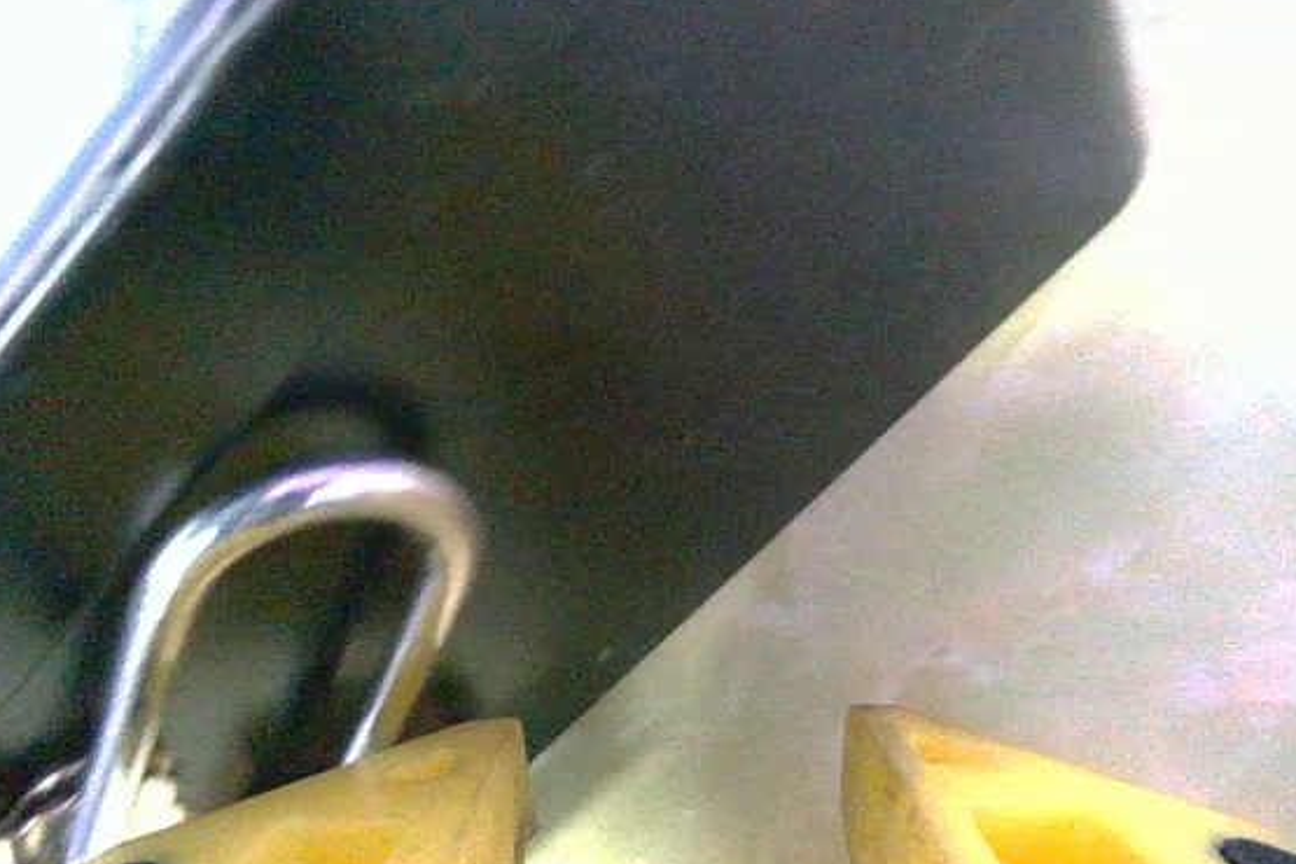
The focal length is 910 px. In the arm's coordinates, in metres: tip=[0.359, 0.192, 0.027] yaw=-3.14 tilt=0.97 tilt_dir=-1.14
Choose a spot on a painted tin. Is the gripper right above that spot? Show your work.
Painted tin: pixel (617, 190)
Where the gripper would land: (760, 761)
Gap right in the picture ≈ 0.020 m (measured in the arm's xy plane; from this camera angle, the point appears left of the landing spot)
Gap up in the picture ≈ 0.037 m
Picture right, in the arm's axes = (cos(yaw), sin(yaw)) = (cos(-3.14), sin(-3.14)) = (-1.000, -0.002)
Picture up, in the arm's axes = (-sin(yaw), cos(yaw)) = (0.002, -1.000)
Move = gap right · picture right + gap up · picture up = 0.020 · (-1.000, -0.002) + 0.037 · (0.002, -1.000) = (-0.020, -0.037) m
Target = tip + move = (0.359, 0.192) + (-0.020, -0.037) = (0.339, 0.155) m
Distance to move = √((-0.020)² + (-0.037)²) = 0.042 m
Lined up (within 0.02 m)? 0.042 ≥ 0.02, so no
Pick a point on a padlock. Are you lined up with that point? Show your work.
Padlock: pixel (325, 491)
Where the gripper would land: (760, 761)
Gap right in the picture ≈ -0.005 m
Gap up in the picture ≈ 0.018 m
Picture right, in the arm's axes = (cos(yaw), sin(yaw)) = (cos(-3.14), sin(-3.14)) = (-1.000, -0.002)
Picture up, in the arm's axes = (-sin(yaw), cos(yaw)) = (0.002, -1.000)
Move = gap right · picture right + gap up · picture up = -0.005 · (-1.000, -0.002) + 0.018 · (0.002, -1.000) = (0.005, -0.018) m
Target = tip + move = (0.359, 0.192) + (0.005, -0.018) = (0.364, 0.174) m
Distance to move = √(0.005² + (-0.018)²) = 0.019 m
Lined up (within 0.02 m)? 0.019 < 0.02, so yes
